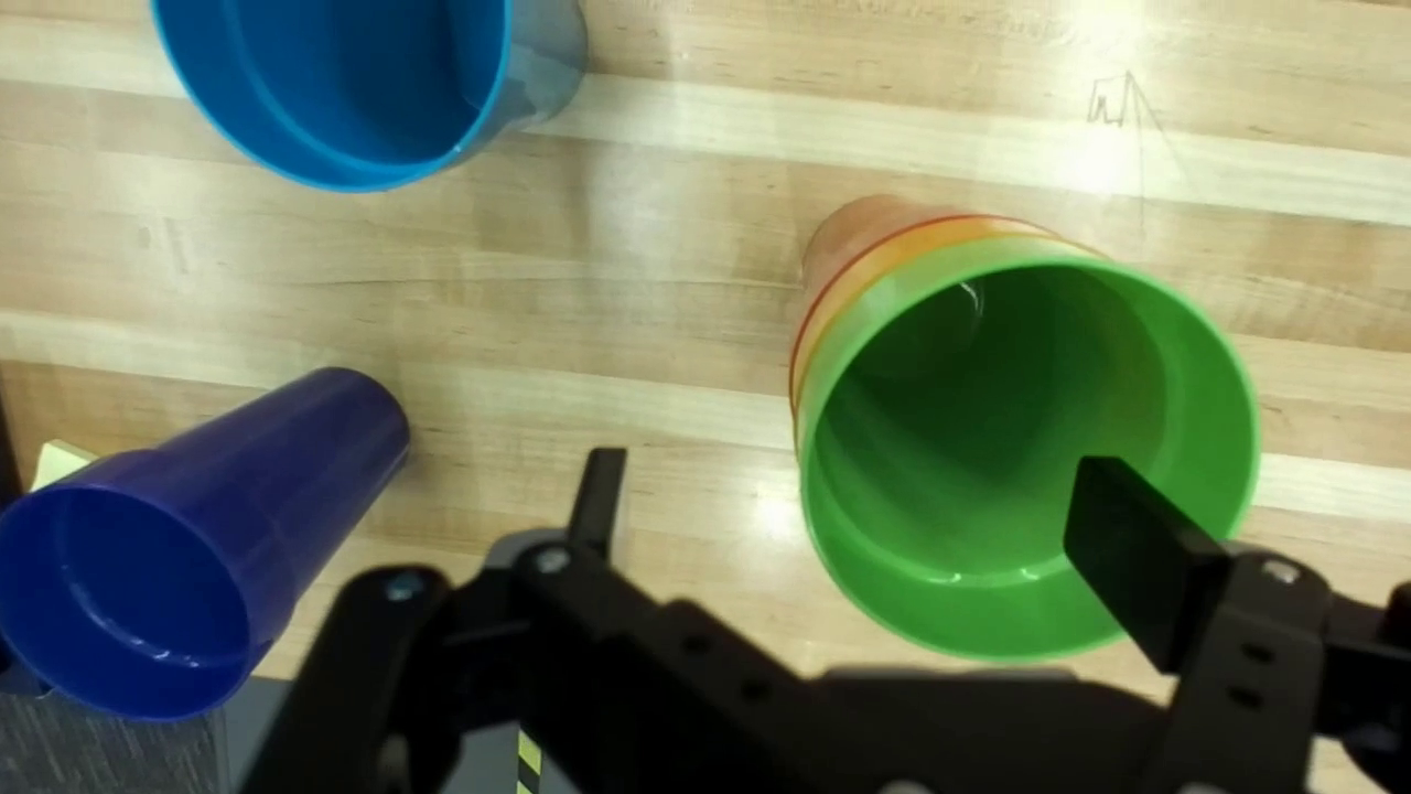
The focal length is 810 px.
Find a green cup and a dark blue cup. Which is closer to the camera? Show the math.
Green cup: at (1016, 360), depth ≈ 27.6 cm
Dark blue cup: at (169, 549), depth ≈ 31.5 cm
Comparison: 27.6 < 31.5
Closer: green cup
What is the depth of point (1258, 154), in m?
0.328
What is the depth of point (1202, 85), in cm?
32.0
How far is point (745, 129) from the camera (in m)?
0.338
